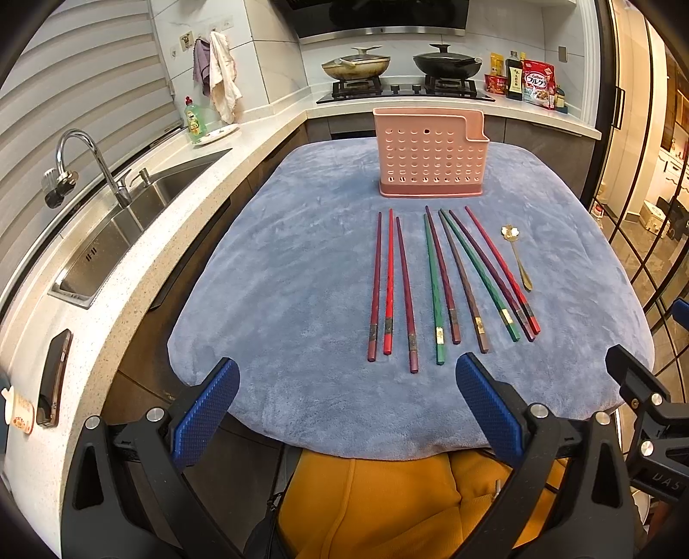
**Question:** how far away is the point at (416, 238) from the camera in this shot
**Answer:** Somewhere near 343 mm.

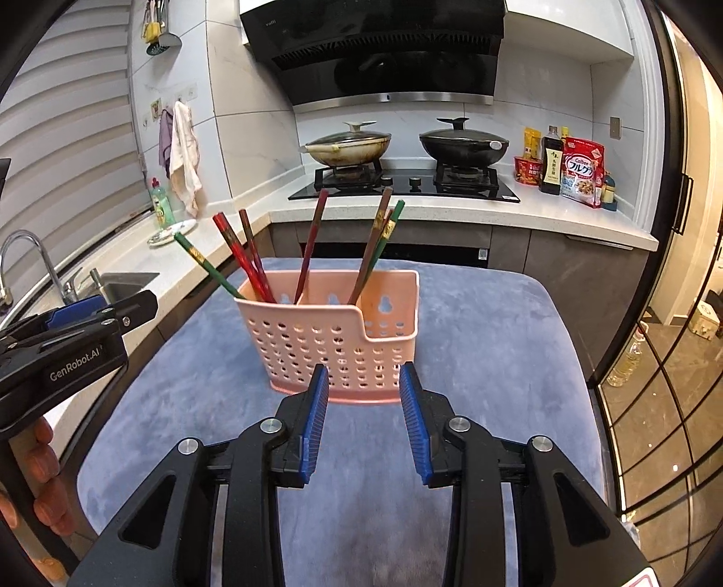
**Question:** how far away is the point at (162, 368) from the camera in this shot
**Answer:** Somewhere near 373 mm.

